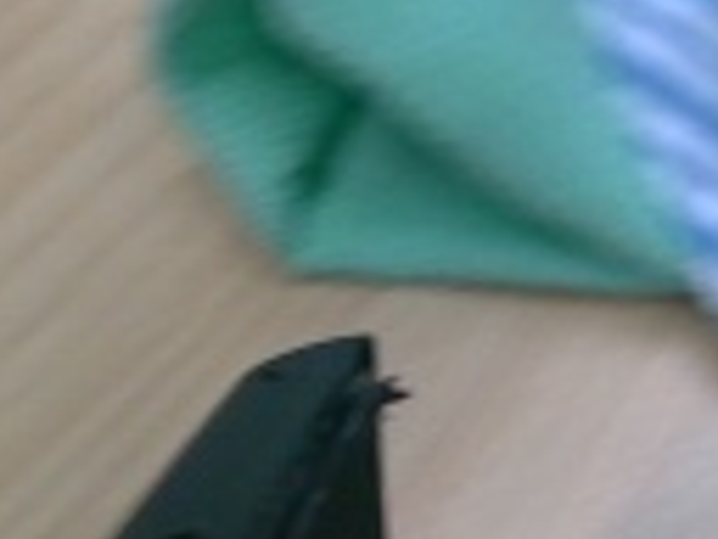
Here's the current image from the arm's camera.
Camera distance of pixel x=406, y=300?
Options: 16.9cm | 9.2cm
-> 16.9cm
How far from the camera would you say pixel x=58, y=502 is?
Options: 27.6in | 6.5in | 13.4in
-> 6.5in
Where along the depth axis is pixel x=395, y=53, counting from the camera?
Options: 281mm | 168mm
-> 168mm
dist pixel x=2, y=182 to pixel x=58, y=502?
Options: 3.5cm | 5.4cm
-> 5.4cm
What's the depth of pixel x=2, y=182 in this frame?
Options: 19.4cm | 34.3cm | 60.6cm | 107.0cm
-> 19.4cm
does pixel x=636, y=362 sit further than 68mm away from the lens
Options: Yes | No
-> Yes
